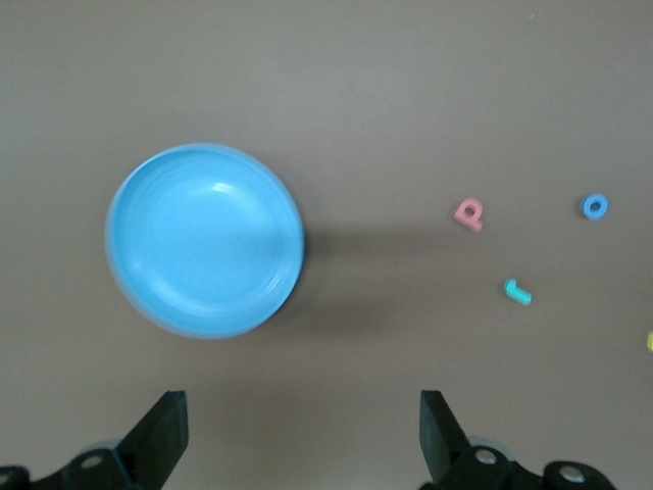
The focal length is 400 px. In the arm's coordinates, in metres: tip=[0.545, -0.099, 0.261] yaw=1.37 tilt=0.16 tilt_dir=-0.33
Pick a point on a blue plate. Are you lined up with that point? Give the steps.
Blue plate: at (205, 234)
Spot straight below the gripper: (325, 245)
Offset right in the picture ≈ -0.126 m
Offset up in the picture ≈ 0.016 m
Picture right, in the arm's axes = (cos(yaw), sin(yaw)) = (cos(1.37), sin(1.37)) = (0.199, 0.980)
Picture up, in the arm's axes = (-sin(yaw), cos(yaw)) = (-0.980, 0.199)
Move = offset right * picture right + offset up * picture up = -0.126 * (0.199, 0.980) + 0.016 * (-0.980, 0.199) = (-0.041, -0.120) m
New position = tip + move = (0.545, -0.099) + (-0.041, -0.120) = (0.504, -0.219) m
Distance to move = sqrt((-0.041)^2 + (-0.120)^2) = 0.127 m
Lined up (within 0.02 m)? 0.127 >= 0.02, so no
